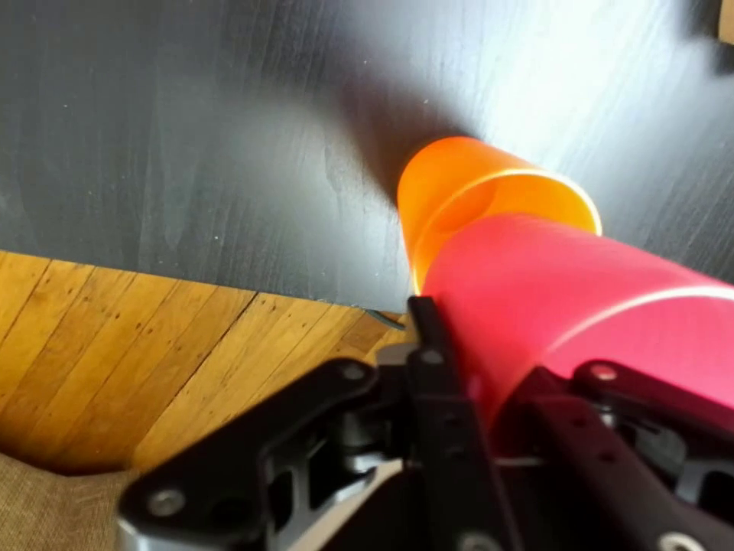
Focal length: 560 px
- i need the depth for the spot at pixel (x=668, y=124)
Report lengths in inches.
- 12.0 in
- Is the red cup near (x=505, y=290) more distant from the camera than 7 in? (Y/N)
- N
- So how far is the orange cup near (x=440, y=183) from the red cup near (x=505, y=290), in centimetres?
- 10.5 cm
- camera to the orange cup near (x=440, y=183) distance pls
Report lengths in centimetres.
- 23.4 cm
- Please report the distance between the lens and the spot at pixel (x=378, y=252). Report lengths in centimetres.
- 31.4 cm
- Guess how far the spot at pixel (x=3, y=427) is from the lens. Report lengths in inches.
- 34.5 in
